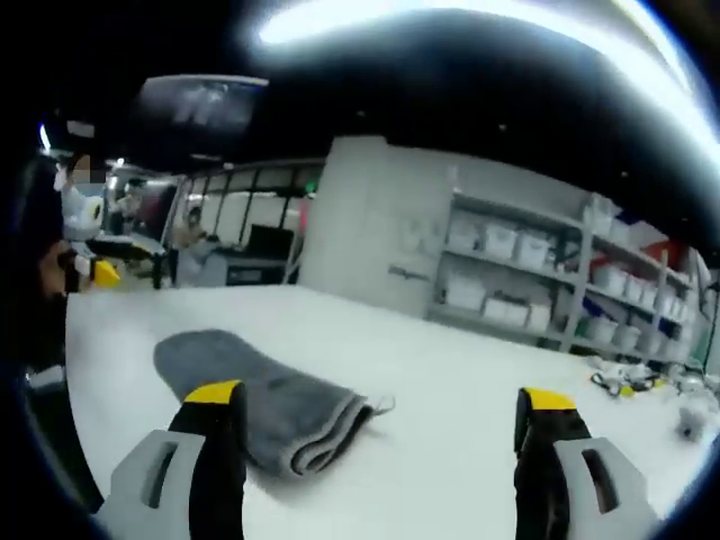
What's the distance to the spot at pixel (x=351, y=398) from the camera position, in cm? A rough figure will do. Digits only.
28

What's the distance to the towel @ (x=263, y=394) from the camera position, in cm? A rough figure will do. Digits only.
25

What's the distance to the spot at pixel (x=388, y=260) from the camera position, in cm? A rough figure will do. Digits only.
309

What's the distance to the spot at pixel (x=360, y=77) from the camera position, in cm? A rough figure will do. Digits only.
196

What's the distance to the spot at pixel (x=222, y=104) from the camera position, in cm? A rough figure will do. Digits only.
51

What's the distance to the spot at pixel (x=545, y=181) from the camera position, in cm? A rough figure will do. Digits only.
248

